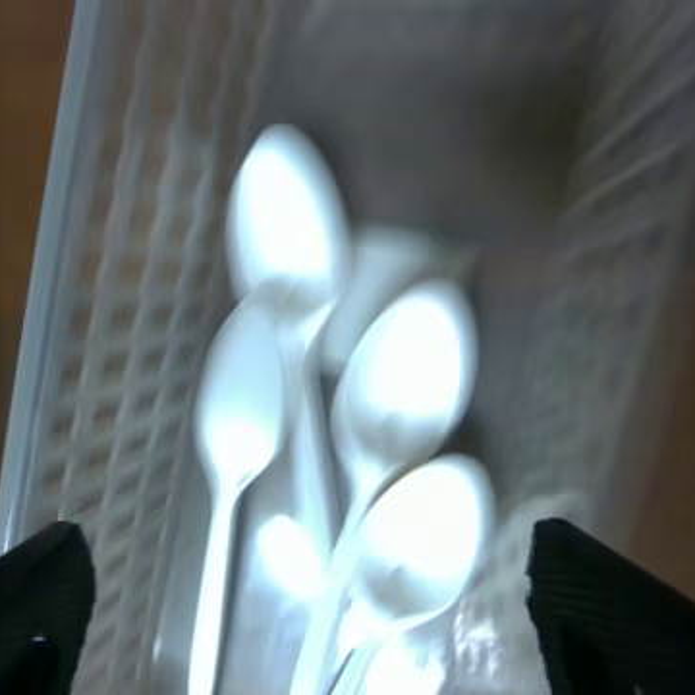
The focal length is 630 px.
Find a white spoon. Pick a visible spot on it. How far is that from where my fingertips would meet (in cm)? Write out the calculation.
Where the fingertips would meet: at (298, 574), depth ≈ 9.5 cm
White spoon: at (286, 205), depth ≈ 19.7 cm
Ahead = object depth − fingertip depth = 19.7 − 9.5 = 10.2 cm
Right of the fingertips ≈ -0.4 cm
Down from the fingertips ≈ -7.9 cm
Total distance = √(ahead² + right² + down²) = √(10.2² + (-0.4)² + (-7.9)²) = 12.9 cm
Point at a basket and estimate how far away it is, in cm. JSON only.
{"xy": [607, 89], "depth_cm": 18.9}
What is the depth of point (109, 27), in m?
0.234
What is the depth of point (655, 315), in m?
0.189
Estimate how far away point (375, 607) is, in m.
0.196
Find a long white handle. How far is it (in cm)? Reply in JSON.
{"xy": [213, 595], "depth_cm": 22.4}
